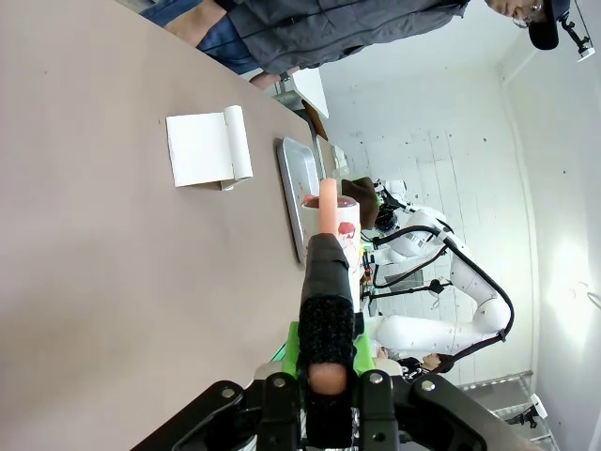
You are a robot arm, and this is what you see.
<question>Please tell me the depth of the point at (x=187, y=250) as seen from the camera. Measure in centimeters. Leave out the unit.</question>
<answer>45.3</answer>
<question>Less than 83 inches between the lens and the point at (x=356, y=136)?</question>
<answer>No.</answer>
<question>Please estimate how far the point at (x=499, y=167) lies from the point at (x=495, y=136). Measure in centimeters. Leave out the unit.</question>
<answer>34.2</answer>
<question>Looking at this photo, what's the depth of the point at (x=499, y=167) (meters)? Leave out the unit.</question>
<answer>3.233</answer>
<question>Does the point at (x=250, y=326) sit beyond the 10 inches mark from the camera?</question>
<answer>Yes.</answer>
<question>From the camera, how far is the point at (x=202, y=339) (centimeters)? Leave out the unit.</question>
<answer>44.3</answer>
